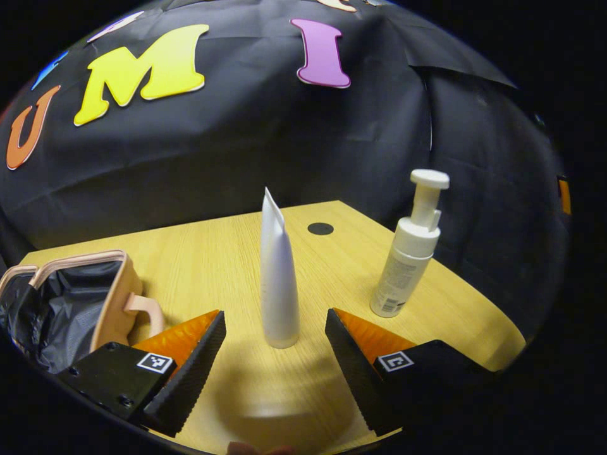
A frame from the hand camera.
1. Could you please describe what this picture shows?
A gripper's two jaws are open over a light wooden table with toiletry-style containers and a pinkish-beige case with a dark lining, in front of a black backdrop decorated with colourful letters.
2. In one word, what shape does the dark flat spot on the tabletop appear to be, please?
Round
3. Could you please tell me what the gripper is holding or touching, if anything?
The gripper does not appear to be holding anything.
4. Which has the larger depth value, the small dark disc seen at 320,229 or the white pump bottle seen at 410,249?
The small dark disc
